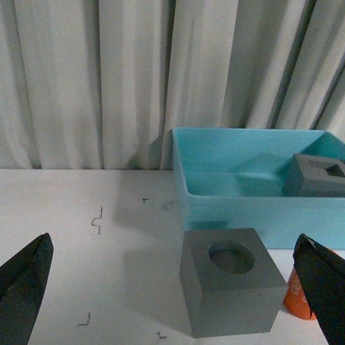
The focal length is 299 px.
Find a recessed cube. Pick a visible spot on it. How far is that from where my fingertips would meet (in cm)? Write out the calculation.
Where the fingertips would meet: at (166, 237), depth ≈ 10.2 cm
Recessed cube: at (230, 290), depth ≈ 28.9 cm
Forward = object depth - fingertip depth = 28.9 - 10.2 = 18.7 cm
Right of the fingertips ≈ 7.9 cm
Down from the fingertips ≈ 9.2 cm
Distance = √(forward² + right² + down²) = √(18.7² + 7.9² + 9.2²) = 22.3 cm
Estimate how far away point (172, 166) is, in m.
0.636
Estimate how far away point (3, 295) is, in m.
0.071
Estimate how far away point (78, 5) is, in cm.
47.4
